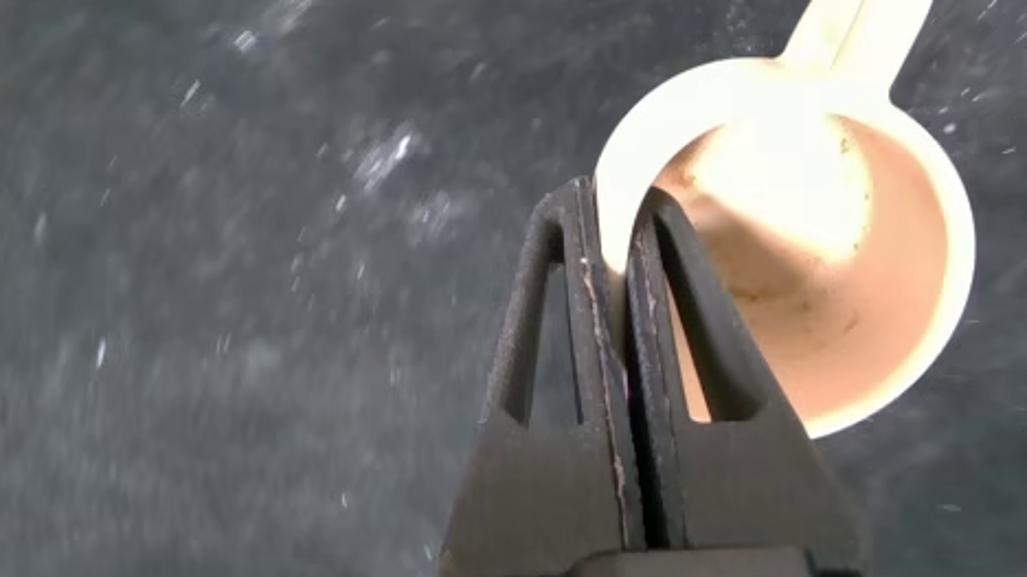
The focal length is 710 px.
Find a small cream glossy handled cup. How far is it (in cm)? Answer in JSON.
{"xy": [813, 180], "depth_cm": 11.5}
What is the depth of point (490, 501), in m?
0.068
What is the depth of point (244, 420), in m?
0.161
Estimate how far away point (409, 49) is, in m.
0.141
